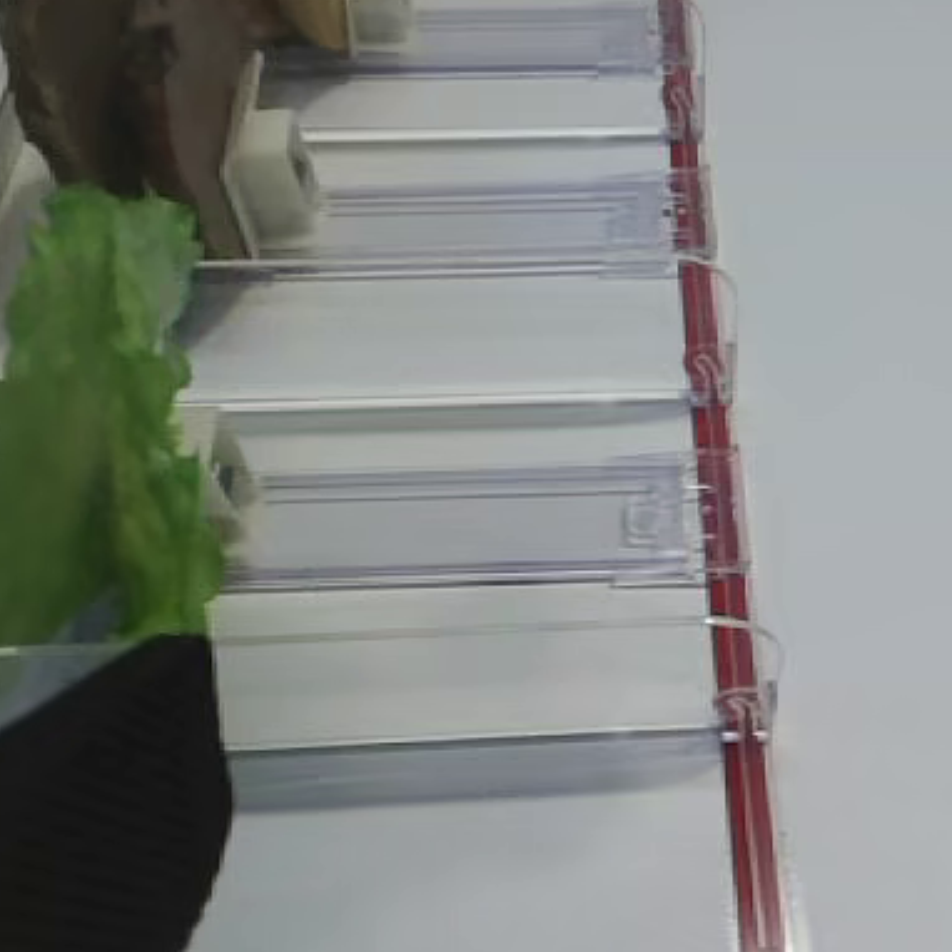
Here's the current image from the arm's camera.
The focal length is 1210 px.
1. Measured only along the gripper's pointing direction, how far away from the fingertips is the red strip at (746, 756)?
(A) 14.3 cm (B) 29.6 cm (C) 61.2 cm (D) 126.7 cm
A
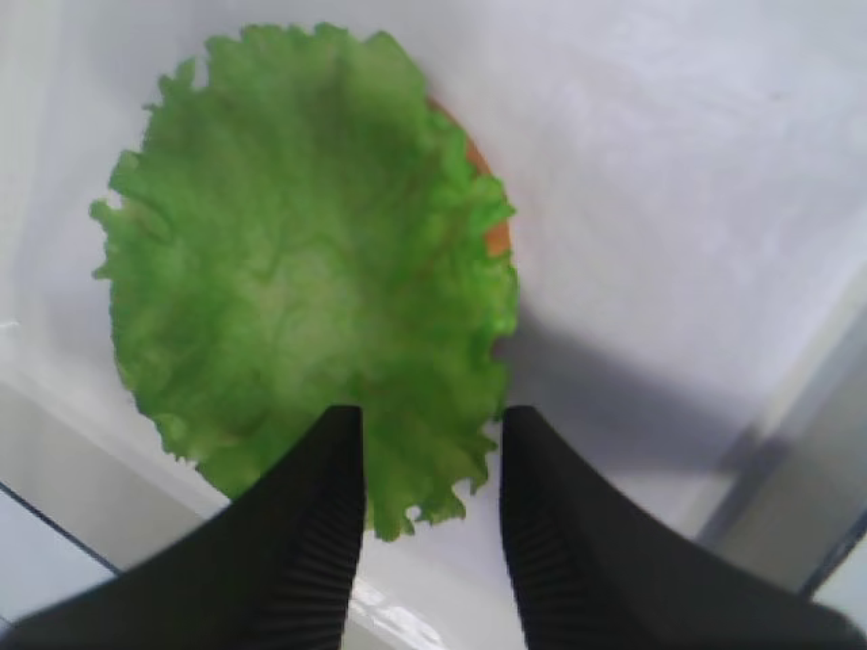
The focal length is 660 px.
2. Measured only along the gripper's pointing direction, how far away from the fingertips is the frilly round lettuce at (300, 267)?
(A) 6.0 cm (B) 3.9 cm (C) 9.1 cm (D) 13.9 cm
B
